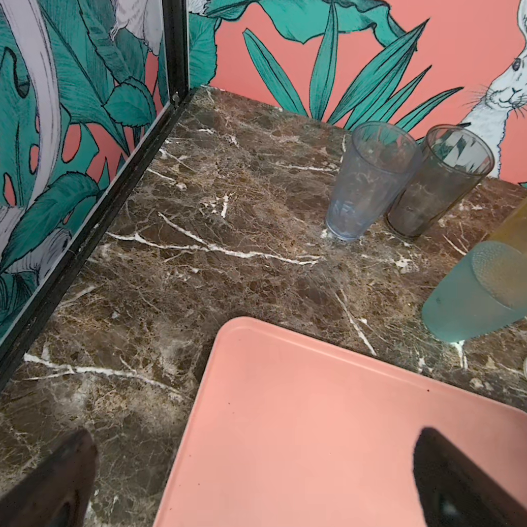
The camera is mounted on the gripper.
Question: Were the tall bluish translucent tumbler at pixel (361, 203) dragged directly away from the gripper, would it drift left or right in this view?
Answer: right

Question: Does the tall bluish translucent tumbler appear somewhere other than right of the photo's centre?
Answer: no

